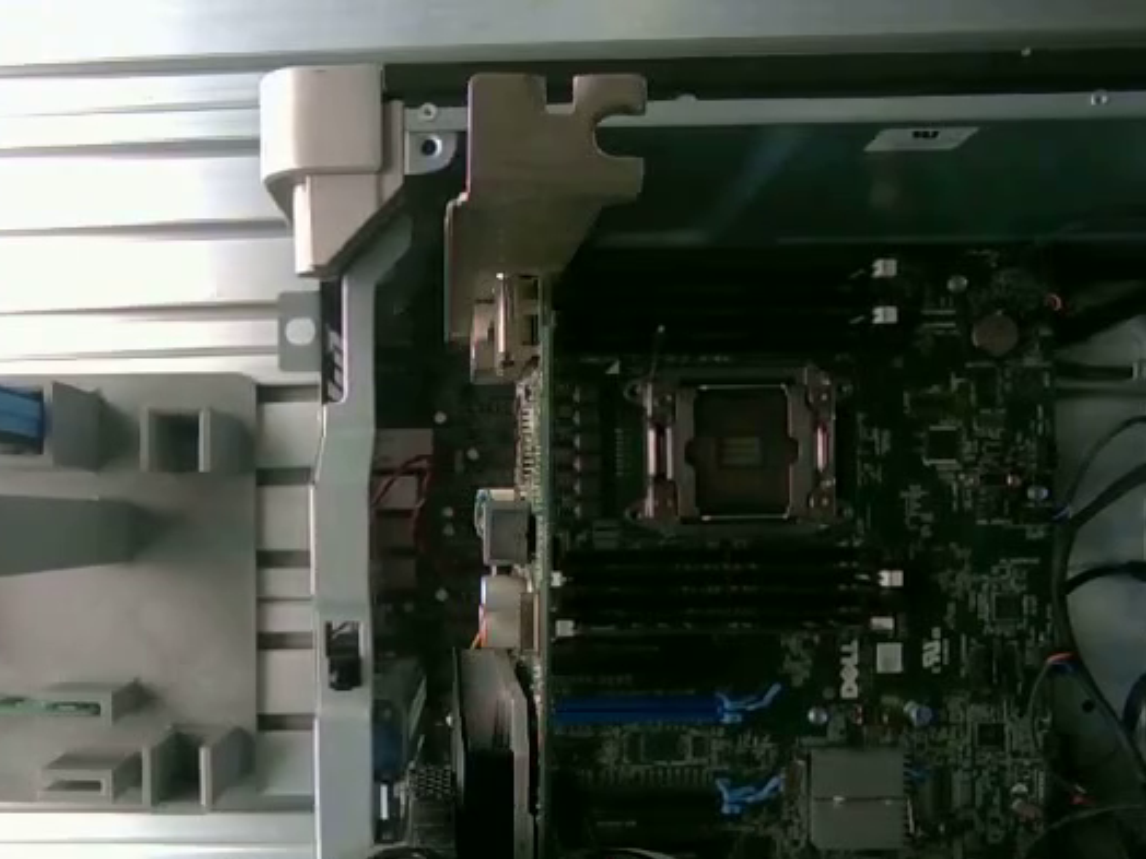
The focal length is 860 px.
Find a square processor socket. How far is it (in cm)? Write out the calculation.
Pixel: (740, 438)
Edge pixels: (648, 444), (834, 444)
Span in the image = 834 - 648 = 186 px
True span ≈ 8.3 cm
Distance = focal length * true span / span in the image = 860 * 8.3 / 186 = 38.4 cm
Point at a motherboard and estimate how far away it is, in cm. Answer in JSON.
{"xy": [799, 519], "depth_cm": 38.5}
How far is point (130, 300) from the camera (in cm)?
41.6
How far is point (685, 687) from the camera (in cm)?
39.0
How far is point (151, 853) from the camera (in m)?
0.419
